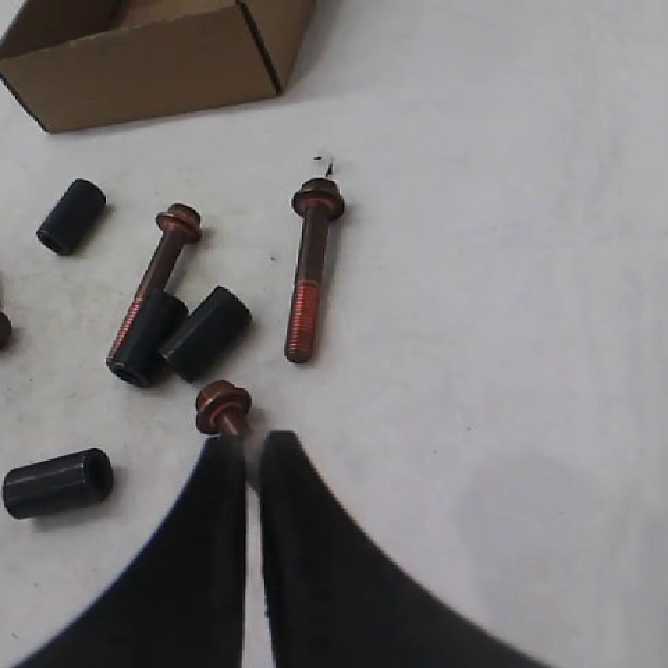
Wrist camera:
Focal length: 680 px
- To move the cardboard box at x=85, y=63 farther from the middle of the picture, which way would it have to go, right or left?
- left
- Swinging the camera left or right: which one points it more at the cardboard box at x=85, y=63?
- left
